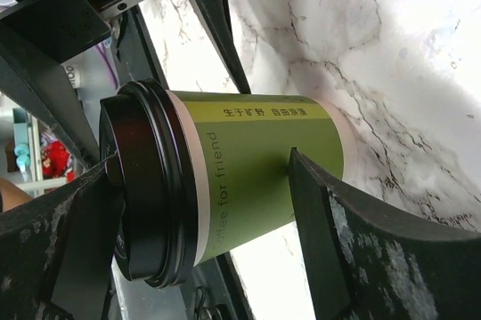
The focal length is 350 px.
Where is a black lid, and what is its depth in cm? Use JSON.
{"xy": [140, 124], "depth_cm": 13.1}
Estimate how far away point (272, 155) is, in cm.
14.9
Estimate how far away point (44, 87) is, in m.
0.171
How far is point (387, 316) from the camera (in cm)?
6.8
